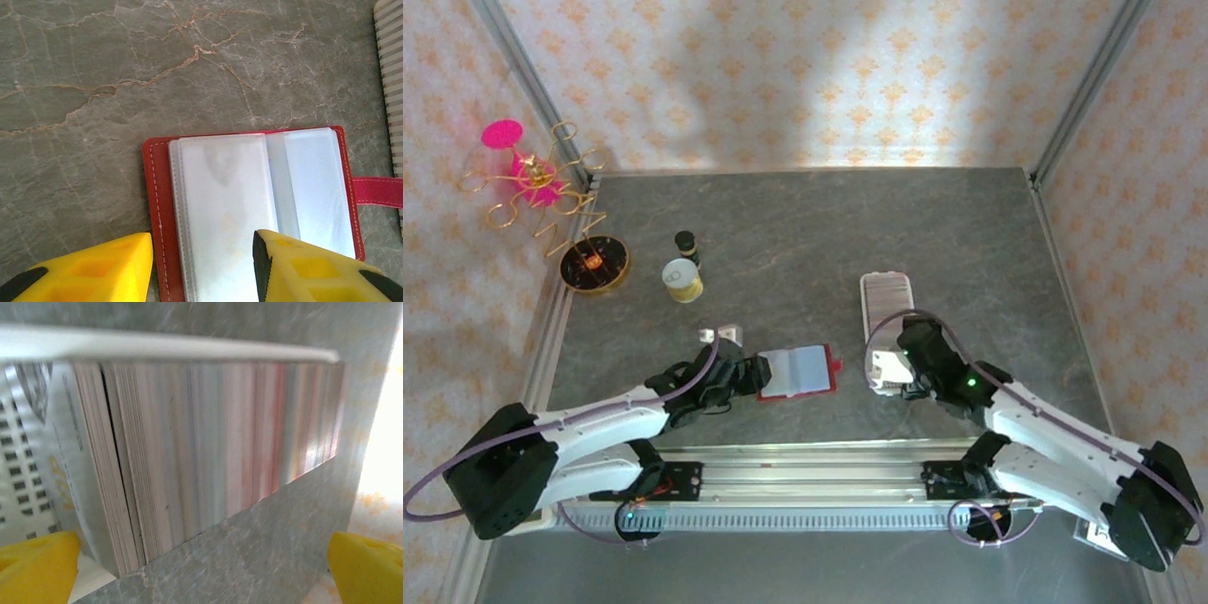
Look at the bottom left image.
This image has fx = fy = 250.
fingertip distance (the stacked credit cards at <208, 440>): 45 millimeters.
